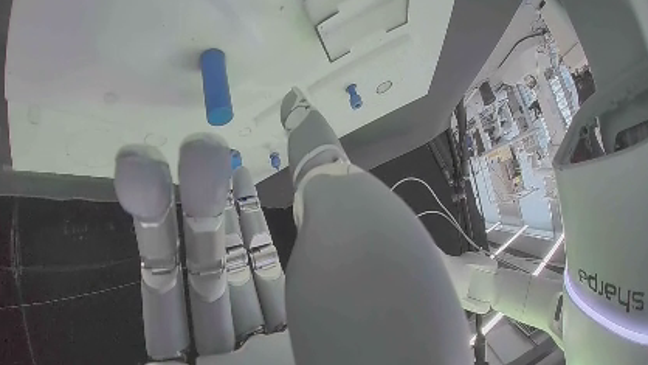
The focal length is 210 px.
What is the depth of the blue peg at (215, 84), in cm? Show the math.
Actual size ≈ 4.4 cm
Endpoints: (211, 48), (221, 125)
Size in pixels = √((221 − 211)² + (125 − 48)²) = 78 px
Distance from the camera = focal length × actual size ÷ size in pixels = 210 × 4.4 ÷ 78 = 11.8 cm
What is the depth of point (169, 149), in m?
0.20
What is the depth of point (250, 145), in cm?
26.5
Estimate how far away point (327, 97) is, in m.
0.22
